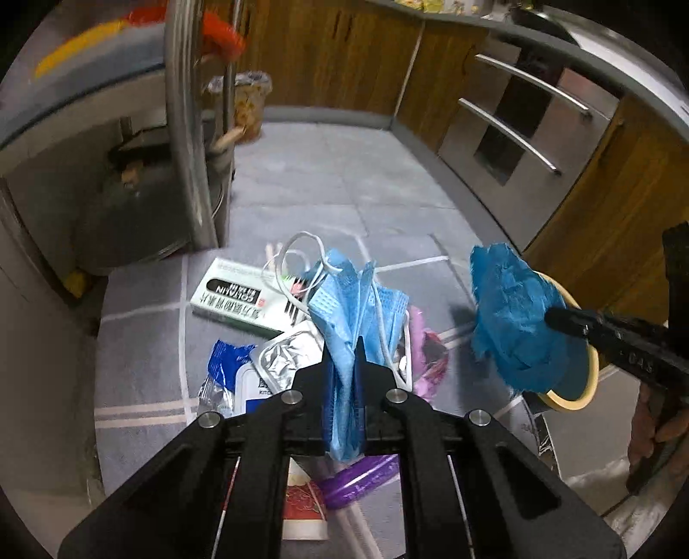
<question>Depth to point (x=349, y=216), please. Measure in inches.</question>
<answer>31.1</answer>
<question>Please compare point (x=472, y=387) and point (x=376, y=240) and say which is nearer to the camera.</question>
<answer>point (x=472, y=387)</answer>
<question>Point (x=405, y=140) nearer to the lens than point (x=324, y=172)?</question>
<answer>No</answer>
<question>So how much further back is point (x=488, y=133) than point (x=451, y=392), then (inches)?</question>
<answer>17.7</answer>
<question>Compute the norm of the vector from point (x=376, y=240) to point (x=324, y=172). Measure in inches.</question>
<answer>25.6</answer>
